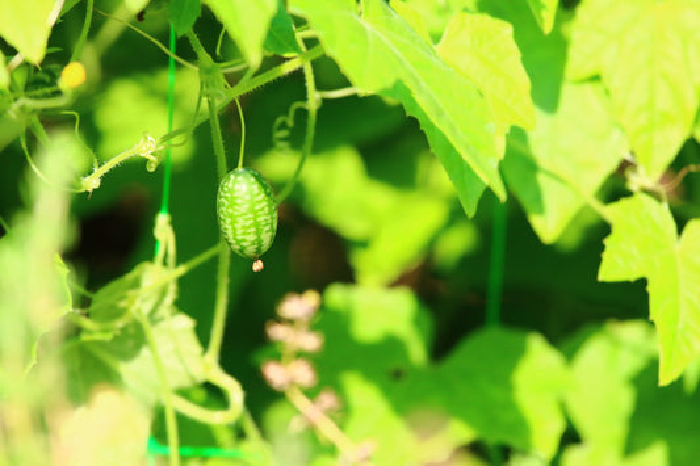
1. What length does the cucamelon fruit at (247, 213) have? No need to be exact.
It comes to about 3 centimetres.
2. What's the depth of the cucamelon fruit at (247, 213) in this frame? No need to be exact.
About 41 centimetres from the camera.
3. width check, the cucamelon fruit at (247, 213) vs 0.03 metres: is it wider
No
